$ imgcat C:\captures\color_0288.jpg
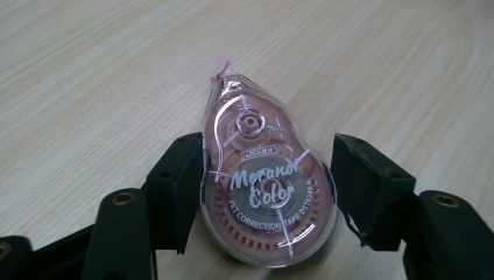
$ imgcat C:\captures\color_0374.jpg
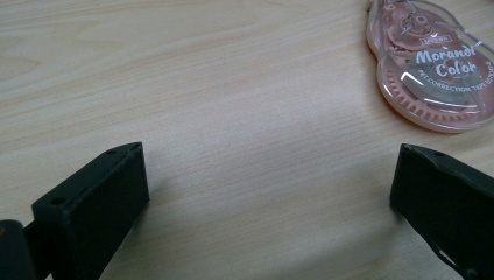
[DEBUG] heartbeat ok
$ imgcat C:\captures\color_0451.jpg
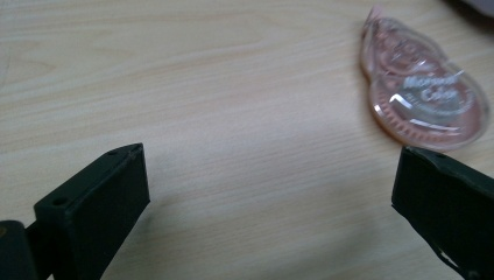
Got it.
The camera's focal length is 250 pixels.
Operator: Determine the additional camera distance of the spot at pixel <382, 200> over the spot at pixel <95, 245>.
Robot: approx. 1.8 in
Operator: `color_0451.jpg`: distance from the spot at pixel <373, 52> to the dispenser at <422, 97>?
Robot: approx. 1.4 in
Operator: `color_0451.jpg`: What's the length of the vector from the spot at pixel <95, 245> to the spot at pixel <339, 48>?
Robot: approx. 6.0 in
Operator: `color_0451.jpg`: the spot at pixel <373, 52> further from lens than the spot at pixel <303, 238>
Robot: yes
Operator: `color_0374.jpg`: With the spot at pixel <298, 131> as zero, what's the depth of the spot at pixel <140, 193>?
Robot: approx. -1.1 in
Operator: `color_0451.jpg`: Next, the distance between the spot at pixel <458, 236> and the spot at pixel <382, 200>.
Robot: approx. 1.7 in
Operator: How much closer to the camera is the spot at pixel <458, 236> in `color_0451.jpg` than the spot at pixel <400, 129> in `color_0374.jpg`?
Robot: 1.8 in
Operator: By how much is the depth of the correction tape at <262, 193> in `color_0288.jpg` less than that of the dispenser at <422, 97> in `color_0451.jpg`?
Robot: 1.5 in
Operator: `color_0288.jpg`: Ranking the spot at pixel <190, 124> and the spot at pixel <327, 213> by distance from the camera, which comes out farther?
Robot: the spot at pixel <190, 124>
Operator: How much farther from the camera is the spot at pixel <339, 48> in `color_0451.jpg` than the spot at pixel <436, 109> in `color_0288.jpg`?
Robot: 0.9 in
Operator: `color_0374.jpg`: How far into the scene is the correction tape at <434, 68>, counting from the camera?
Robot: approx. 4.2 in
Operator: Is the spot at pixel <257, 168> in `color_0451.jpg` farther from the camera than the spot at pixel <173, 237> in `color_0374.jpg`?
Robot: yes
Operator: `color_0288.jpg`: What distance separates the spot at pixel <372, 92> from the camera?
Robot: approx. 5.3 in
